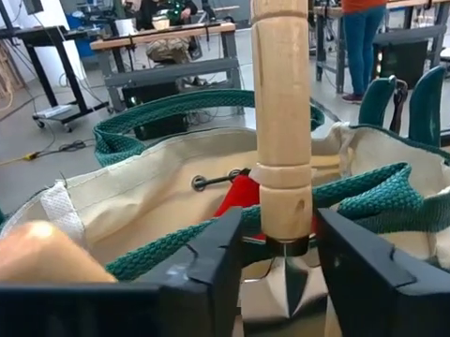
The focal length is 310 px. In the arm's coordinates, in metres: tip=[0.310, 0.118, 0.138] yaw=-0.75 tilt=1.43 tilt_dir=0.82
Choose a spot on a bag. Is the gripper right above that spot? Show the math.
Bag: at (128, 209)
Where the gripper would land: (278, 224)
Gap right in the picture ≈ -0.075 m
Gap up in the picture ≈ 0.044 m
Picture right, in the arm's axes = (cos(yaw), sin(yaw)) = (cos(-0.75), sin(-0.75)) = (0.732, -0.682)
Picture up, in the arm's axes = (-sin(yaw), cos(yaw)) = (0.682, 0.732)
Move = gap right * picture right + gap up * picture up = -0.075 * (0.732, -0.682) + 0.044 * (0.682, 0.732) = (-0.025, 0.083) m
Goal = tip + move = (0.310, 0.118) + (-0.025, 0.083) = (0.285, 0.201) m
Distance to move = sqrt((-0.025)^2 + 0.083^2) = 0.087 m
Lined up (within 0.02 m)? 0.087 >= 0.02, so no
